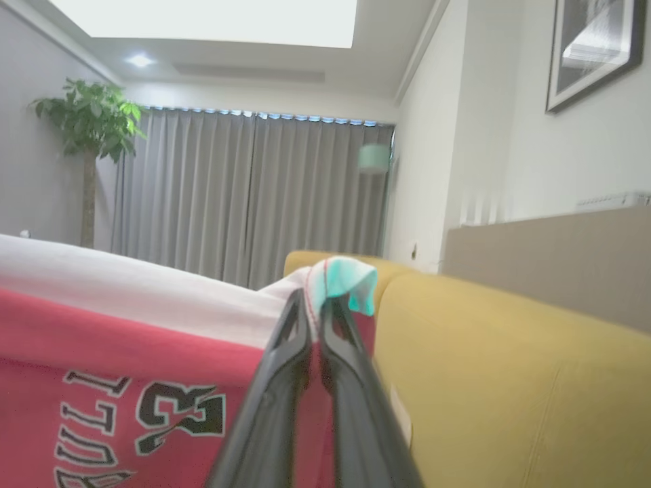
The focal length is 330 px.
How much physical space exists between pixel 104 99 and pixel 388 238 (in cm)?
289.7

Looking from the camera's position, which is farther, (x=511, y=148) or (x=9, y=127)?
(x=9, y=127)

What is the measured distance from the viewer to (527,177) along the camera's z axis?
1542 mm

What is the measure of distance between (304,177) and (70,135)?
219.6 cm

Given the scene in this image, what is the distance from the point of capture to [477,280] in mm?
1295

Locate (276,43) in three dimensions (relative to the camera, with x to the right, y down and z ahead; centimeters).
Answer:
(-39.9, -161.5, 278.5)

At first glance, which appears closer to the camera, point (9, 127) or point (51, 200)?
point (9, 127)

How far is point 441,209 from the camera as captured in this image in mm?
1807

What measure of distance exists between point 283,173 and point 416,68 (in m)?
1.649

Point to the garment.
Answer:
(48, 339)

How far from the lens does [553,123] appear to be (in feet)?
4.613

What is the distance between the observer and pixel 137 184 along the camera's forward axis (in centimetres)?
375.5

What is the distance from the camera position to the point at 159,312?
12.9cm

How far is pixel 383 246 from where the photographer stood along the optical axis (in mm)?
3620

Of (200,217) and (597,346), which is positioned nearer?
(597,346)

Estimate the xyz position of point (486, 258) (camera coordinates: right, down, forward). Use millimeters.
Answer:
(587, 55, 1238)

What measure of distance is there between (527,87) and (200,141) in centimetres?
320.0

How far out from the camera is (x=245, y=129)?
3.789 m
